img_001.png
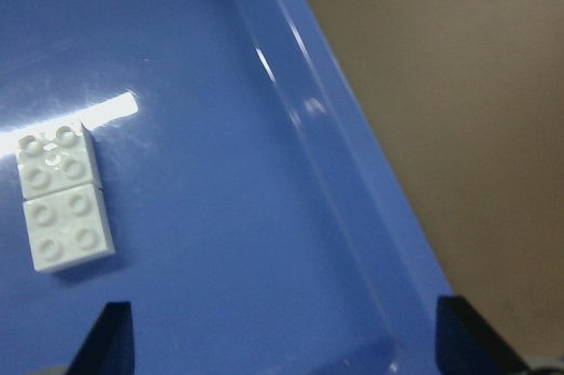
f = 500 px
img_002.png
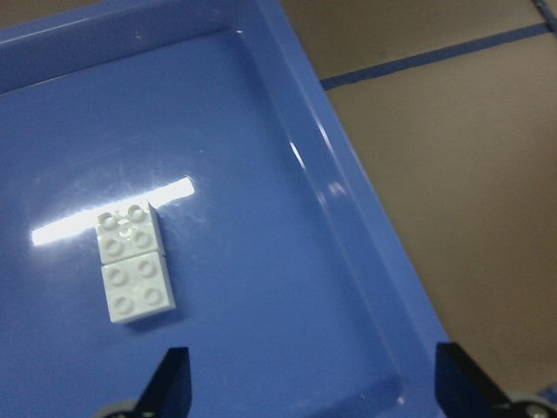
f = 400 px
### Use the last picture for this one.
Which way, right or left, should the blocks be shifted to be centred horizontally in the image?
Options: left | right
right

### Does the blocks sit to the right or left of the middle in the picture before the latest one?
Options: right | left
left

